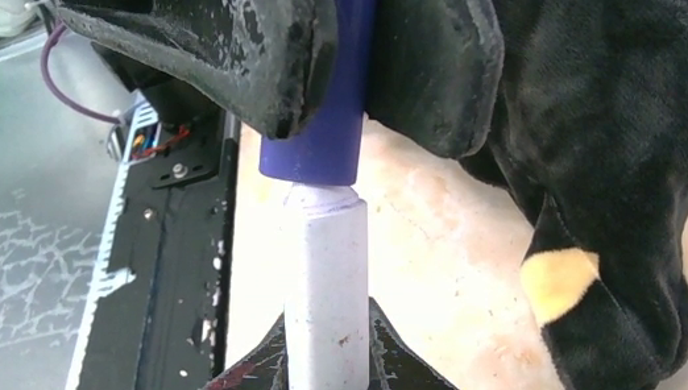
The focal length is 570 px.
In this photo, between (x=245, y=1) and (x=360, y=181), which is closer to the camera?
(x=245, y=1)

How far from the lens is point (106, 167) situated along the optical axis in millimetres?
595

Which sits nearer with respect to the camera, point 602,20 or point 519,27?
point 602,20

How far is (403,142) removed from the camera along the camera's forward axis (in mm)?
483

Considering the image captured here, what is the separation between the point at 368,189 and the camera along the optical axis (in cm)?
46.5

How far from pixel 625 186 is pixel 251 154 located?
0.35 meters

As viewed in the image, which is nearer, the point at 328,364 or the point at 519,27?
the point at 328,364

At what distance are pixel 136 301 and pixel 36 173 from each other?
260 millimetres

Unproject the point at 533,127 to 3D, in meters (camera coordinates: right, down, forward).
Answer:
(0.103, -0.037, 0.311)

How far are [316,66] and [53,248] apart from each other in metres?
0.57

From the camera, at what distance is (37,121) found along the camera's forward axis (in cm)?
70.0

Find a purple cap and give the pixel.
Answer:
(332, 111)

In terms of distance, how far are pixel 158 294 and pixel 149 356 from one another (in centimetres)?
5.5

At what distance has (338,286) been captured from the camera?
7.9 cm

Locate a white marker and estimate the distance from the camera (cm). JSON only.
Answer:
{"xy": [330, 282], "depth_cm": 7.9}

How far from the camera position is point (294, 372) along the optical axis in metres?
0.09

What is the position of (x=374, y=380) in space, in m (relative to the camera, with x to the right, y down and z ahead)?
(0.005, 0.030, 0.092)

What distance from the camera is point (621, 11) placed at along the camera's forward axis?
26.8cm

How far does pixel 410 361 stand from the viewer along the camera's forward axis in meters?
0.10
